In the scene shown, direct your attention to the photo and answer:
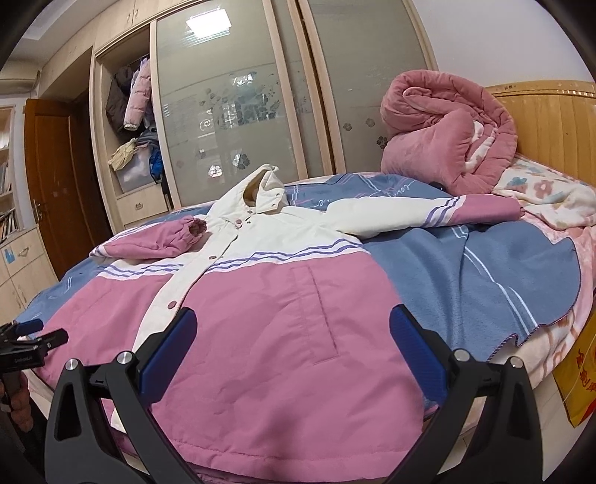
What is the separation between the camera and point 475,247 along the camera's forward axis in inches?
10.82

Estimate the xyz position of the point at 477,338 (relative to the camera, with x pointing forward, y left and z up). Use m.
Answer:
(0.151, -0.172, -0.091)

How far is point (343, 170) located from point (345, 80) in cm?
55.6

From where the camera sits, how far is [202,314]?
0.777 feet

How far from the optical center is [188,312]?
10.3cm

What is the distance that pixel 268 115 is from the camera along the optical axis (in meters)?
1.118

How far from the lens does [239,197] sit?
0.648 meters

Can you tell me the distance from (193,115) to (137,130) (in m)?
0.584

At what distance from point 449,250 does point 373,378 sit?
215mm

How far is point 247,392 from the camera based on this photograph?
0.511 feet

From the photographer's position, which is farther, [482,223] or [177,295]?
[482,223]

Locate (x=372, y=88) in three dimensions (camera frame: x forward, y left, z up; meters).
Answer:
(1.071, -0.452, 0.906)

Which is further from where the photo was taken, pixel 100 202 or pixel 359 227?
pixel 100 202

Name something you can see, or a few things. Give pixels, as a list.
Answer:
- wardrobe door (209,23)

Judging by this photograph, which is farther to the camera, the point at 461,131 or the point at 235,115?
the point at 235,115

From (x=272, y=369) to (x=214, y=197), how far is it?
1245mm

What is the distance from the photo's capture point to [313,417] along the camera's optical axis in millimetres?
128

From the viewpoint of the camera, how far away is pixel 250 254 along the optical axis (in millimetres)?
372
